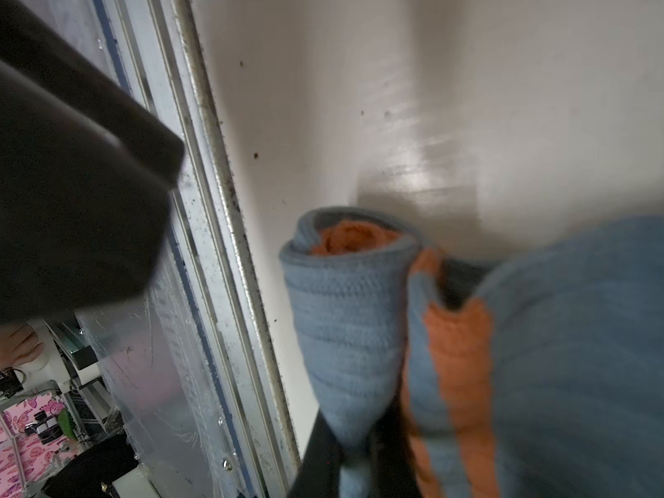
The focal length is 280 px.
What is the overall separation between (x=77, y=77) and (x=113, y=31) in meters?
0.100

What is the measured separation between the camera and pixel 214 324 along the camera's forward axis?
6.98 inches

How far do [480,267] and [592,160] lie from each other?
0.029 metres

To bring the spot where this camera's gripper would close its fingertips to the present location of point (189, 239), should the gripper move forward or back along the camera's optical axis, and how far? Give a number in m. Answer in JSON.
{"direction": "forward", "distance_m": 0.067}

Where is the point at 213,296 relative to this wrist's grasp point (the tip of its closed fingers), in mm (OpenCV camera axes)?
(-72, -24, 68)

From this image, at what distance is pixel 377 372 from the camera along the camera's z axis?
6.4cm

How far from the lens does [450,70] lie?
0.058 metres

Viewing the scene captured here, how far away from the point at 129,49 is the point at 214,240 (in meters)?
0.093

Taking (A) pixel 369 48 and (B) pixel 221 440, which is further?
(B) pixel 221 440

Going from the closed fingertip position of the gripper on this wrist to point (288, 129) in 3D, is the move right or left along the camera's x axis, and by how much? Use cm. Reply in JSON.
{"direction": "left", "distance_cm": 2.0}

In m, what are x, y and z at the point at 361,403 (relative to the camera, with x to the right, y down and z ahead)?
(0.007, 0.035, 0.068)

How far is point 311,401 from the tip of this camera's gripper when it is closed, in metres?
0.047

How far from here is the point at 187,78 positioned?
0.118 metres

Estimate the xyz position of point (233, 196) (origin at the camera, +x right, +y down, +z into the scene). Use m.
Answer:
(-0.043, -0.022, 0.127)

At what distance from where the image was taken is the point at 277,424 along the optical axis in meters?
0.162

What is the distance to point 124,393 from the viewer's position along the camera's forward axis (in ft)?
1.449

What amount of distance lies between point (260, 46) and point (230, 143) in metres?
0.038

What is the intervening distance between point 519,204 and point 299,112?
0.219 ft

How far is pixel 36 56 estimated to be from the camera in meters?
0.070

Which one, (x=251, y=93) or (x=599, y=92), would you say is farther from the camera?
(x=251, y=93)

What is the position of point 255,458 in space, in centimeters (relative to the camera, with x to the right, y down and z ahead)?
(-5.2, 13.7, 20.2)

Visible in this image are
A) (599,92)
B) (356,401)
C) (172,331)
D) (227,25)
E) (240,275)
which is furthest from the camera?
(172,331)

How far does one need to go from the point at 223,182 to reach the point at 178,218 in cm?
5.3

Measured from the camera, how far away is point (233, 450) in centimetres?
21.3

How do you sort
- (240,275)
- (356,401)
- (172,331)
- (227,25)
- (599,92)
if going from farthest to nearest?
(172,331)
(240,275)
(227,25)
(356,401)
(599,92)

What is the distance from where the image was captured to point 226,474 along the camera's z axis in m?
0.243

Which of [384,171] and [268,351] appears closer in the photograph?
[384,171]
